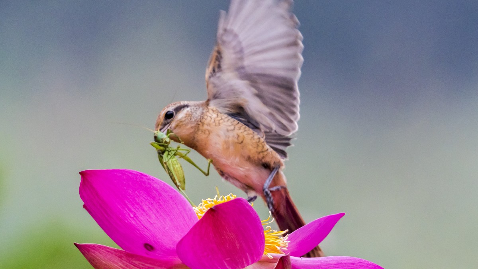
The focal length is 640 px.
Prompt: Give me the depth of the pink lotus flower seen at (185, 234). Report lengths in centimeters. Round it.
Response: 52

Prompt: Give me the depth of point (238, 228). Report lengths in centimeters. Round it.
Response: 50

Prompt: Give me the depth of point (229, 216). Report lengths in centimeters. Round it.
Response: 50

Prompt: Give me the depth of point (127, 218). Report lengths in centimeters. Round it.
Response: 51

